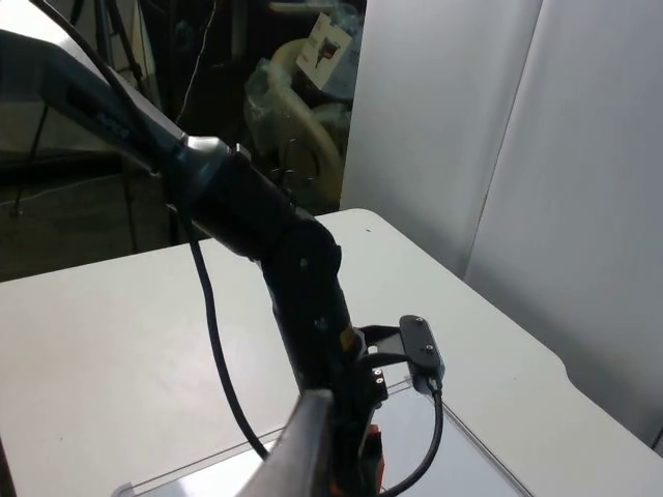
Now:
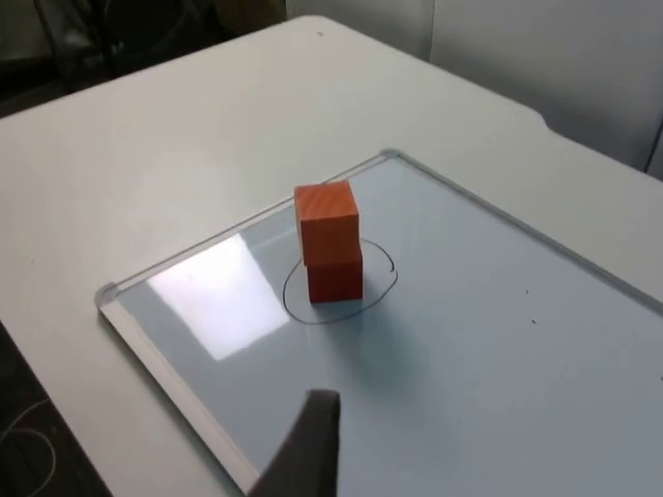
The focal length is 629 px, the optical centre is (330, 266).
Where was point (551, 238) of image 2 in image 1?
out of view
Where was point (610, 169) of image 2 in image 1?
[622, 443]
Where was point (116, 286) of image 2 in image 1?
[133, 488]
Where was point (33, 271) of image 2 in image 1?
[59, 454]
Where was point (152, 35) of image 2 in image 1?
hidden
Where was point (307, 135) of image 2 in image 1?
hidden
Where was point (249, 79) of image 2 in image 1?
hidden
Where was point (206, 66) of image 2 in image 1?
hidden
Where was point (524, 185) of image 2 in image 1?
[537, 446]
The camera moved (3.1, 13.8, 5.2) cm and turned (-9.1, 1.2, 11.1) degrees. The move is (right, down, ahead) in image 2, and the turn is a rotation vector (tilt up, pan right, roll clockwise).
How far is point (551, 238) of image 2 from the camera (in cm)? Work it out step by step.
Same point in image 1: out of view, so can't triangulate
Depth by eye ≈ 65.5 cm
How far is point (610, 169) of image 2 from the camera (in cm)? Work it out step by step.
Same point in image 1: (622, 443)
Lens distortion: small
With the camera's turn undone = (622, 443) rotated by (9.1, -1.2, -11.1) degrees = (618, 283)
Disparity in y = 283 - 169 = 114 px
Pixels from centre = 283 - 266 = 17 px
Depth = (focal length * move down - pixels from centre * move ahead) / disparity = (629 * 13.8 - 17 * 5.2) / 114 = (8680.2 - 88.4) / 114 = 8591.8 / 114 = 75.4 cm
